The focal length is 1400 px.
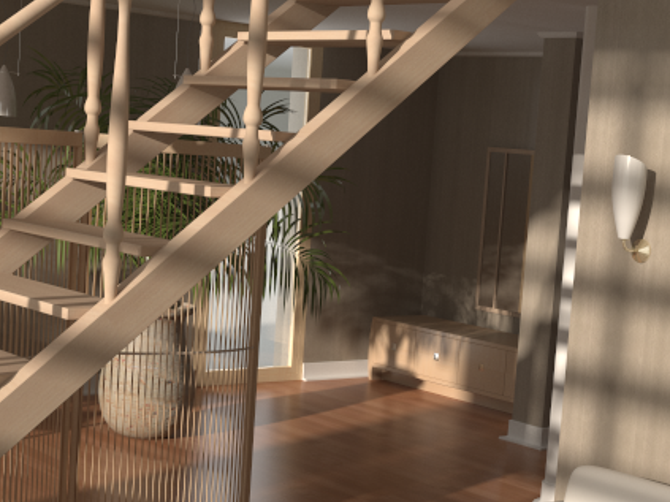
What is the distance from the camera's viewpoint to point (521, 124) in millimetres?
9741

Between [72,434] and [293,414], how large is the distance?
3.61 metres

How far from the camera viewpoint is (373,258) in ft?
33.6

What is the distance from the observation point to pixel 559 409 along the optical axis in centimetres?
663

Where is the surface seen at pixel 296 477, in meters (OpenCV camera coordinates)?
(-0.19, 1.14, 7.04)

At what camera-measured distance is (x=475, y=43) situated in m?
9.34

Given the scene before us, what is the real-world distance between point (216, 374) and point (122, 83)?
5.88 m

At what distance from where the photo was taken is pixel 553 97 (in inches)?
317

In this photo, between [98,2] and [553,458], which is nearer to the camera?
[98,2]

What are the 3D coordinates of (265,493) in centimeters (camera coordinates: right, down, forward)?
(-33, 115, 668)

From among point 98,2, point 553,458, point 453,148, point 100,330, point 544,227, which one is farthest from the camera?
point 453,148

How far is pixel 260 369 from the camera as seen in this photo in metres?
9.72

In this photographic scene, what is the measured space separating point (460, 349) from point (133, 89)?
2696 mm

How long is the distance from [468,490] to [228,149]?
255cm

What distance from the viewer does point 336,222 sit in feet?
32.8

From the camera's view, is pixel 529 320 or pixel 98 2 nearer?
pixel 98 2

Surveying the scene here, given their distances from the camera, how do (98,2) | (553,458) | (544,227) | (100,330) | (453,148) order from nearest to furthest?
(100,330), (98,2), (553,458), (544,227), (453,148)

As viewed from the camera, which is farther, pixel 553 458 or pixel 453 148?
pixel 453 148

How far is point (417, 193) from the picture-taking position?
1043 centimetres

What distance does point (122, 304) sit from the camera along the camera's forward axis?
3810mm

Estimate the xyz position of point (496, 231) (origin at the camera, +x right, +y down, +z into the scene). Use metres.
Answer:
(1.15, -0.13, 9.91)

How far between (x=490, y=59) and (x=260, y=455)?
382 cm

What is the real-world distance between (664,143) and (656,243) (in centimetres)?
33
